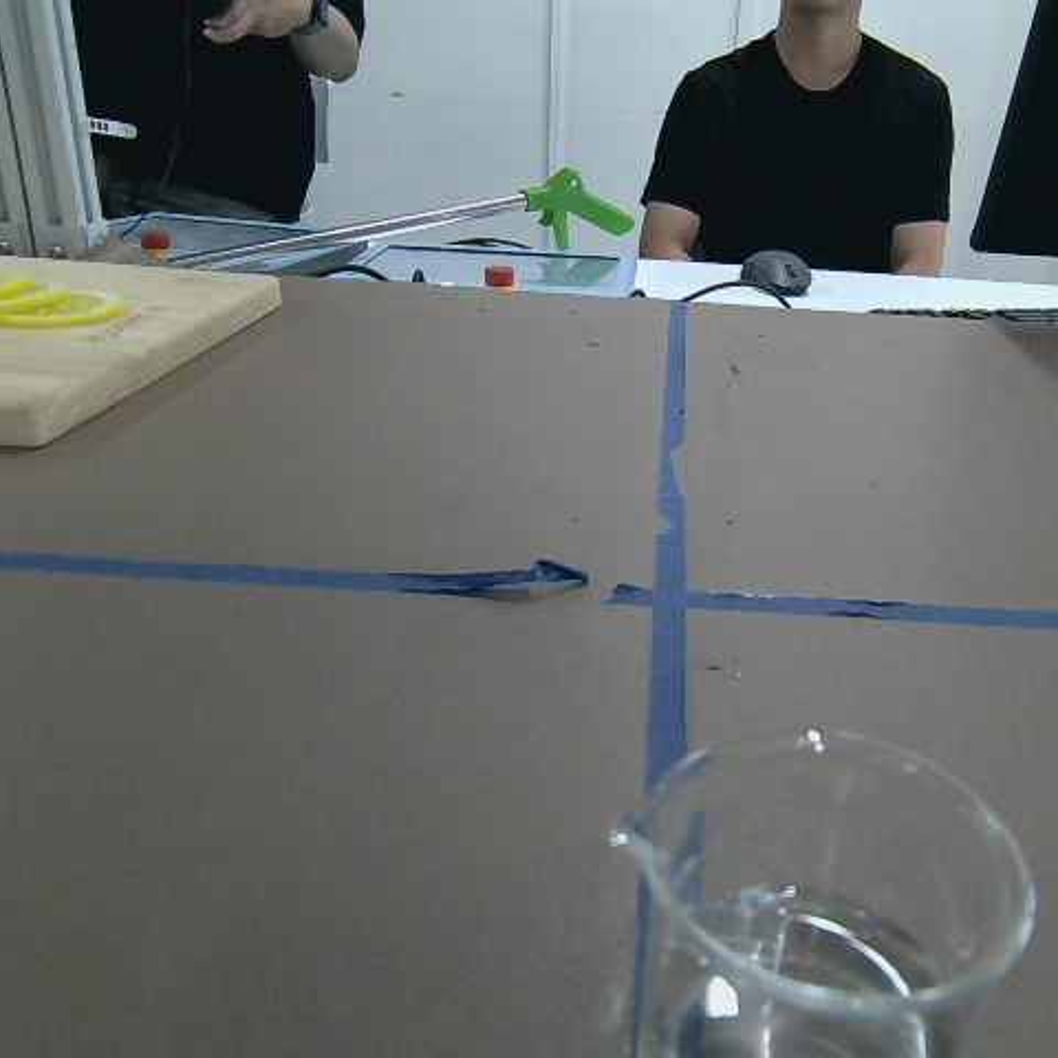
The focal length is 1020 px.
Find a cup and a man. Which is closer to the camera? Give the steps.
Cup: pixel (838, 904), depth ~ 20.6 cm
Man: pixel (805, 144), depth ~ 157.2 cm
Comparison: 20.6 < 157.2
Closer: cup
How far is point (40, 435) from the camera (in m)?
0.381
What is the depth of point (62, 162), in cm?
60.5
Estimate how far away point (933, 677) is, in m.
0.283
